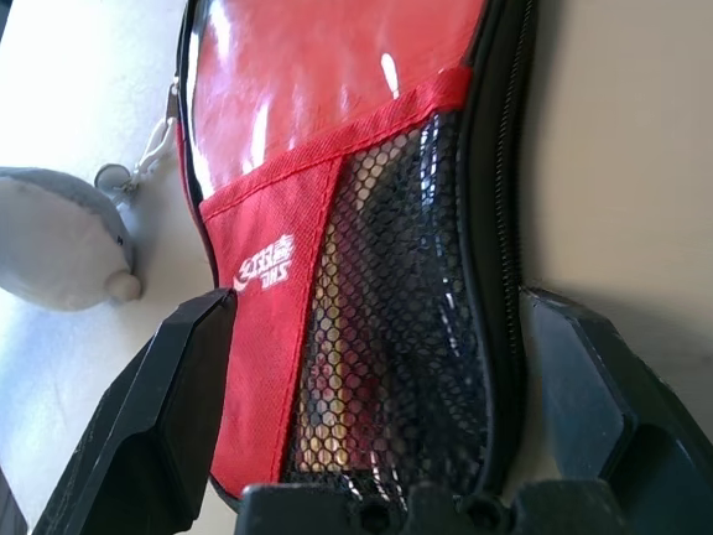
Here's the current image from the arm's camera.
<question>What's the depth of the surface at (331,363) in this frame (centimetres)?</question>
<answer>The camera sees the surface at (331,363) at a depth of 14.4 cm.</answer>
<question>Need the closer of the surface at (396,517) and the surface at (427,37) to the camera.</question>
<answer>Of the surface at (396,517) and the surface at (427,37), the lower depth value goes to the surface at (396,517).</answer>
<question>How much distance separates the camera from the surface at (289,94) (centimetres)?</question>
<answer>The camera sees the surface at (289,94) at a depth of 19.4 cm.</answer>
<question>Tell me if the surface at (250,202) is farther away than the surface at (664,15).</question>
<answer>Yes.</answer>
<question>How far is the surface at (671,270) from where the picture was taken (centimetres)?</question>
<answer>The surface at (671,270) appears at a camera distance of 12.1 cm.</answer>
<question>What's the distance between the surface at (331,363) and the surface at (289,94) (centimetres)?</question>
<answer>The surface at (331,363) and the surface at (289,94) sit about 11.1 cm from each other.</answer>
